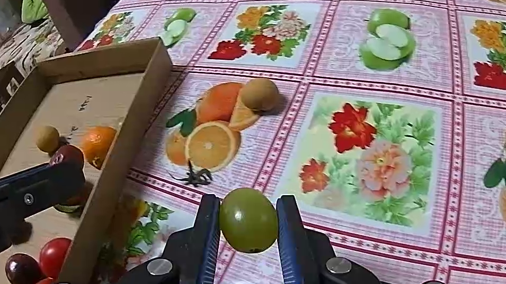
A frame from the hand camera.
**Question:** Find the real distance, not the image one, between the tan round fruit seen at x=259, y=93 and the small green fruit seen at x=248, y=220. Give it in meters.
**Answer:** 0.143

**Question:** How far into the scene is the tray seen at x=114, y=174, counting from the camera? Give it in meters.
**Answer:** 0.223

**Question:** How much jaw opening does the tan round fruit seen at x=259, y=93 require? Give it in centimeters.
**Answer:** 3.0

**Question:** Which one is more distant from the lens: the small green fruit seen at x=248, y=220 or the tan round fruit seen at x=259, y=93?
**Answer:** tan round fruit

